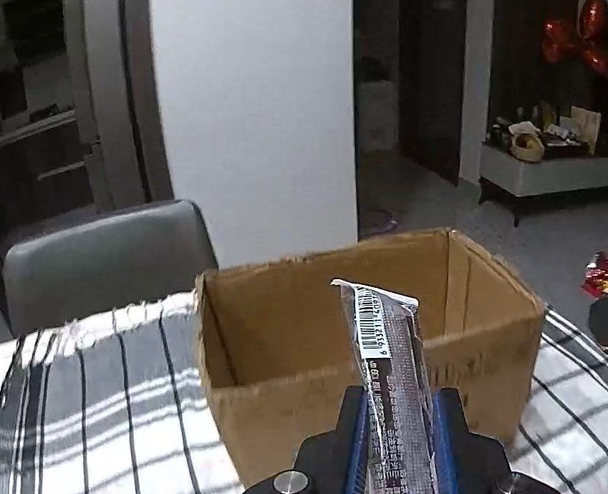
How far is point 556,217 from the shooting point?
2.310m

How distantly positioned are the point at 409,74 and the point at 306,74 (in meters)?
2.216

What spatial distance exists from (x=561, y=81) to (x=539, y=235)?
1.045m

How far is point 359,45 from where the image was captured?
11.217ft

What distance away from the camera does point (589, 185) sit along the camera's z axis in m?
2.243

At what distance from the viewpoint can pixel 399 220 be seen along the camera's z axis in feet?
7.934

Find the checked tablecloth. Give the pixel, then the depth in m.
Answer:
(120, 433), 0.406 m

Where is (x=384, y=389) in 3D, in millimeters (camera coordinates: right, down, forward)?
(21, 38, 112)

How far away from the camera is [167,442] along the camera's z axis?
15.44 inches

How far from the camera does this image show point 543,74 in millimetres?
2230

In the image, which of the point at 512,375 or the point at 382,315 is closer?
the point at 382,315

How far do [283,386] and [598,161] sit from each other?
8.798 ft

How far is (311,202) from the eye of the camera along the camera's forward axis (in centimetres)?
148.0

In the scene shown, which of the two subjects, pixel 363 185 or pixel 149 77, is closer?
pixel 149 77

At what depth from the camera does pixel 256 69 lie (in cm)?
123.5

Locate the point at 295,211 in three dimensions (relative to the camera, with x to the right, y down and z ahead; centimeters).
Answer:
(-3.0, -11.8, 148.0)

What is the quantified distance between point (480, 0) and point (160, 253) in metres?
2.386

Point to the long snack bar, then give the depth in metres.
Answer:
(399,433), 0.106 metres

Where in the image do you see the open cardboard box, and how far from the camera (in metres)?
[293,405], 0.248 metres

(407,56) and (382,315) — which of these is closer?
(382,315)
